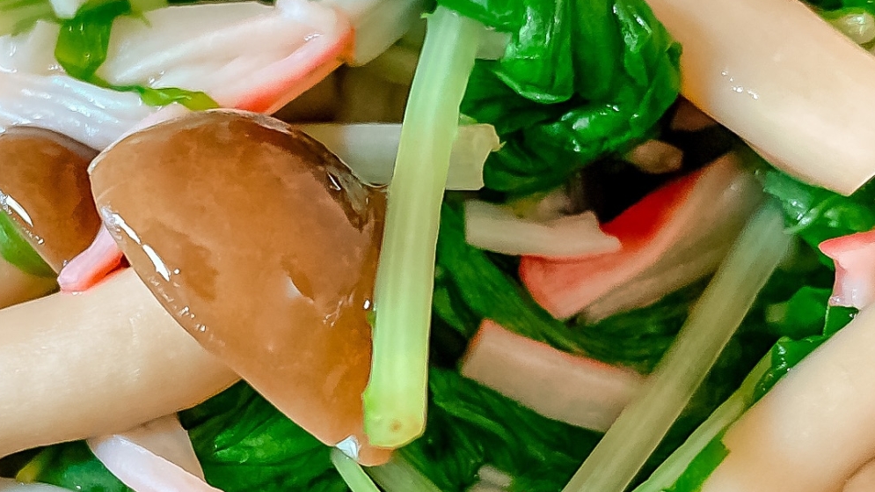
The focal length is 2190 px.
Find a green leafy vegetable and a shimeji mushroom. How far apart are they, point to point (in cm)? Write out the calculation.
Green leafy vegetable: at (414, 232), depth ≈ 13.0 cm
Shimeji mushroom: at (789, 470), depth ≈ 13.3 cm
Difference across the image ≈ 2.7 cm
Depth difference = 13.3 - 13.0 = 0.3 cm
Total distance = √(difference across the image² + depth difference²) = √(2.7² + 0.3²) = 2.7 cm
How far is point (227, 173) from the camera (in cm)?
12.4
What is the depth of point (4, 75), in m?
0.15
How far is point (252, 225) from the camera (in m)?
0.12
